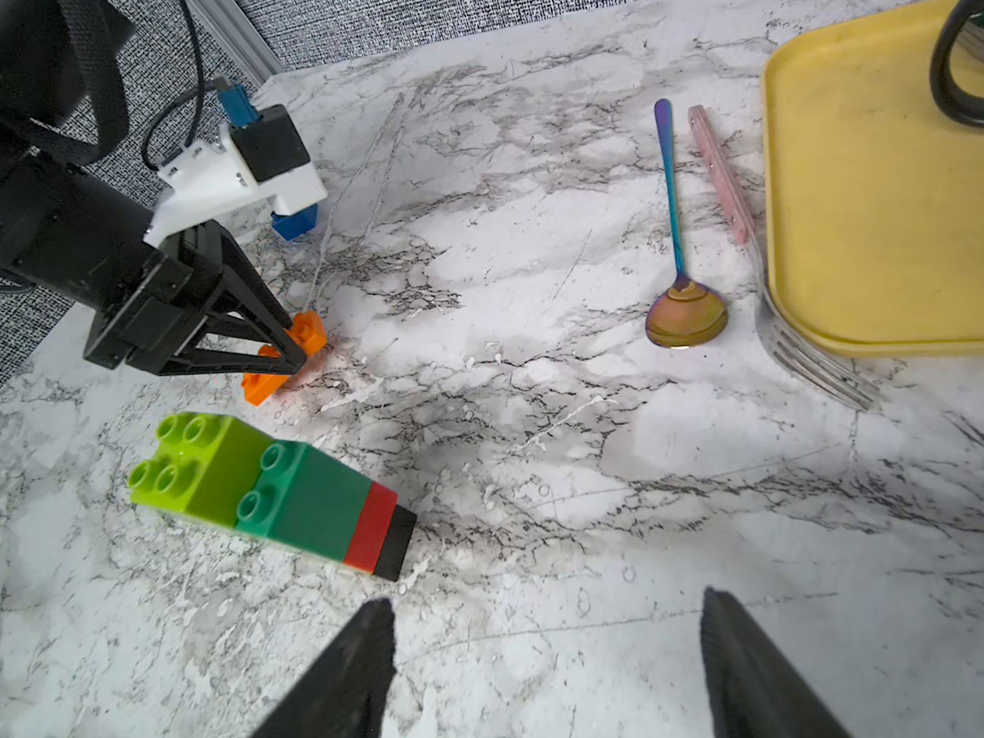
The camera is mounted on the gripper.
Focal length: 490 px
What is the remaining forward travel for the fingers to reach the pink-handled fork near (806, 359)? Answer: 0.13 metres
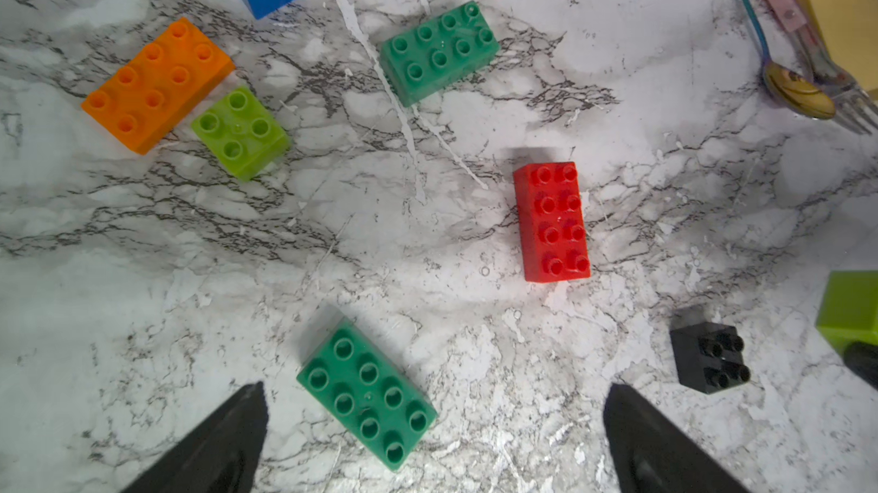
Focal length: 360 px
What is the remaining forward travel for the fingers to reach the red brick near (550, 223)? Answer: 0.11 metres
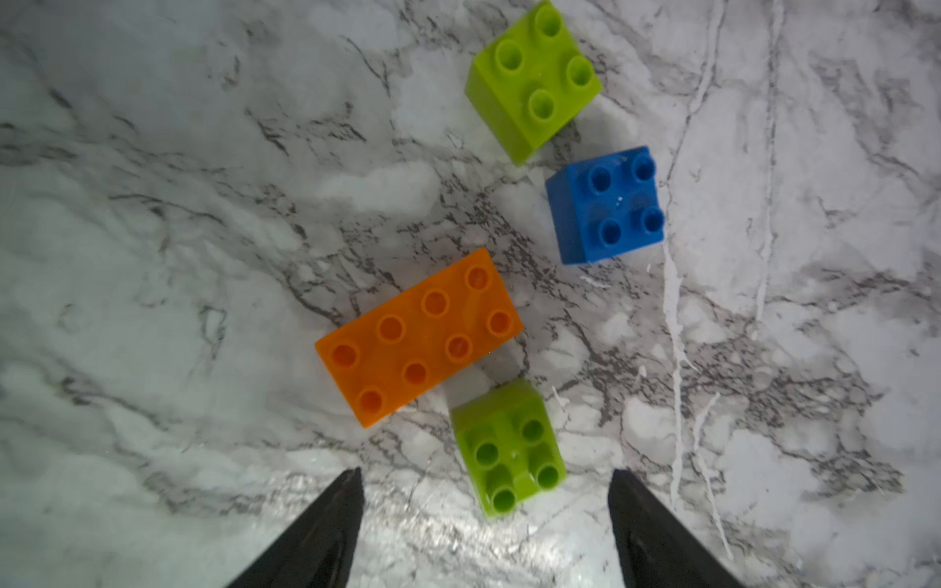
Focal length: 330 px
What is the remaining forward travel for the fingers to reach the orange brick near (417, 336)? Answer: 0.03 metres
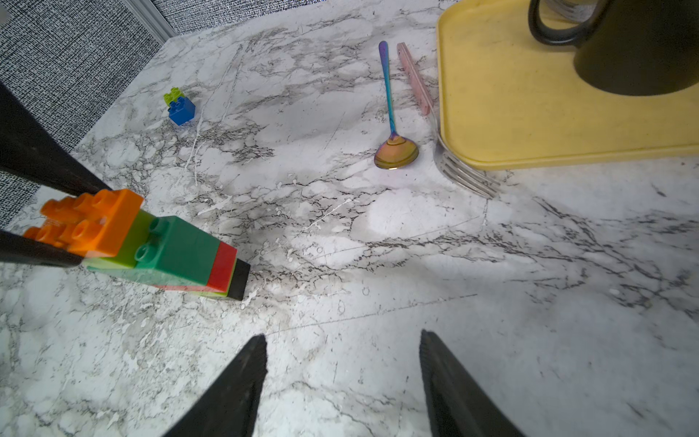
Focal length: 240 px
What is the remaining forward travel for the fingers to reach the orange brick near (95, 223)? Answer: 0.04 metres
